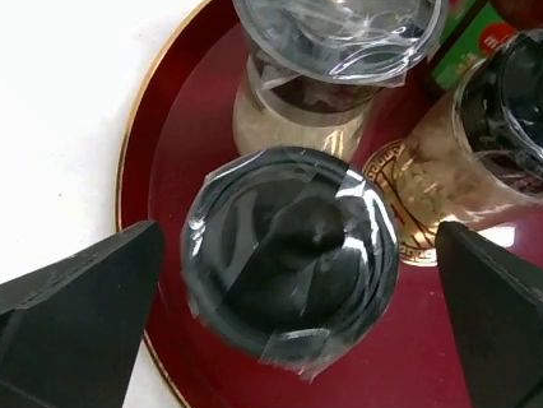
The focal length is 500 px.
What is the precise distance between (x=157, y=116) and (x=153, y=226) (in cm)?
11.3

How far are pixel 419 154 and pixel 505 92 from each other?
7.2 centimetres

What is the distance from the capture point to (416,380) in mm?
242

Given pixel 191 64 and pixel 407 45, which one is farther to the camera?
pixel 191 64

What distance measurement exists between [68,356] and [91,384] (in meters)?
0.01

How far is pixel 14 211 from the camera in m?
0.25

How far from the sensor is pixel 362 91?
141 mm

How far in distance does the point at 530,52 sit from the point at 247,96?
109mm

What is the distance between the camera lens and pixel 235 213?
14.1cm

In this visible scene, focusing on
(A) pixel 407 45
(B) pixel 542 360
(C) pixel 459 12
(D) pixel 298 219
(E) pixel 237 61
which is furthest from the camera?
(E) pixel 237 61

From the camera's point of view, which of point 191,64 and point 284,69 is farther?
point 191,64

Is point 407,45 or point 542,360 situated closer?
point 542,360

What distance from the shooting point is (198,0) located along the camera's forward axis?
0.920 feet

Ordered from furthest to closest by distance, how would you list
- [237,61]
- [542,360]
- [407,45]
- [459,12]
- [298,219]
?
1. [237,61]
2. [459,12]
3. [407,45]
4. [298,219]
5. [542,360]

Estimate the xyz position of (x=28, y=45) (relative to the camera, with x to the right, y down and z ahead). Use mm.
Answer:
(-128, -84, 268)

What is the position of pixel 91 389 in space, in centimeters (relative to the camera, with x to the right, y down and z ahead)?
(-3.8, 4.0, 11.1)

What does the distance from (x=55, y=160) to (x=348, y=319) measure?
0.18m

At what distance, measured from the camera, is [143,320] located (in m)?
0.14

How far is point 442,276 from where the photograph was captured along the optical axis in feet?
0.47

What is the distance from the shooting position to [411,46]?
133 mm

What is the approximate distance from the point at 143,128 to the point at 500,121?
0.528ft

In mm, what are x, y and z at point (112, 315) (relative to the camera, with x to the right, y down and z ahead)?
(-37, 26, 122)

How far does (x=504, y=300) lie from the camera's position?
3.73 inches
